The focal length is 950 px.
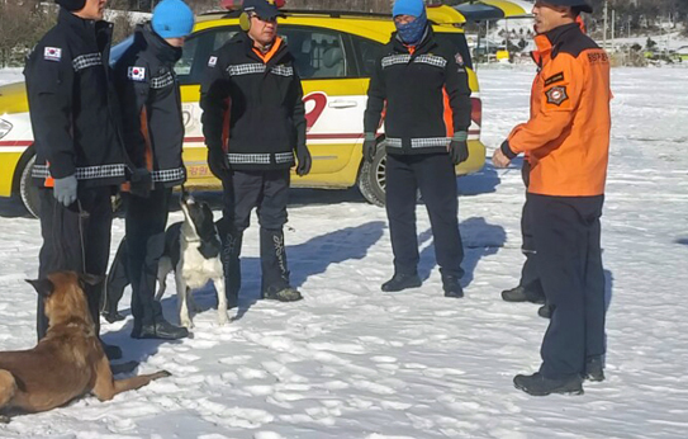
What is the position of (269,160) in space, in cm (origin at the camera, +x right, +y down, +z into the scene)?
(-48, -37, 600)

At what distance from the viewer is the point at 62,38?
4307 millimetres

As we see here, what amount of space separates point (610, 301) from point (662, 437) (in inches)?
93.0

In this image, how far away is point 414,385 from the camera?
4.64 m

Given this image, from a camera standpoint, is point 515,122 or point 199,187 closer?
point 199,187

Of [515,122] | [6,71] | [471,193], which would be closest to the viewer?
[471,193]

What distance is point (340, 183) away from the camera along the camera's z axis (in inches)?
368

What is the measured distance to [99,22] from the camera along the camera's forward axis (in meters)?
4.52

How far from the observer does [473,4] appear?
11933 mm

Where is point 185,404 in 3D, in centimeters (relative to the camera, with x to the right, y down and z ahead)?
(-72, 84, 431)

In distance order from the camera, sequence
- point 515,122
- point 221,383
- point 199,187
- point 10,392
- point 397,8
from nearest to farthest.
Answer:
1. point 10,392
2. point 221,383
3. point 397,8
4. point 199,187
5. point 515,122

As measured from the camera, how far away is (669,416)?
428 centimetres

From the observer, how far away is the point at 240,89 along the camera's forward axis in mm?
5966

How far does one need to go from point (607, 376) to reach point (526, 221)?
1700 mm

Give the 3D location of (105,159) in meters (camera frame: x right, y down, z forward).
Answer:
(-1.15, -0.29, 4.56)

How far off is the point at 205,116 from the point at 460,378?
235 centimetres

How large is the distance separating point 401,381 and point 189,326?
4.74ft

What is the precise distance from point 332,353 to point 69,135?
1.83m

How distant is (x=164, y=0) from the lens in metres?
5.33

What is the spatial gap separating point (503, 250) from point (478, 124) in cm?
205

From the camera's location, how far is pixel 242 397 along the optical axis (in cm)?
441

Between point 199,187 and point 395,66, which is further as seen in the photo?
point 199,187

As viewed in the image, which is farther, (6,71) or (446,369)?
(6,71)
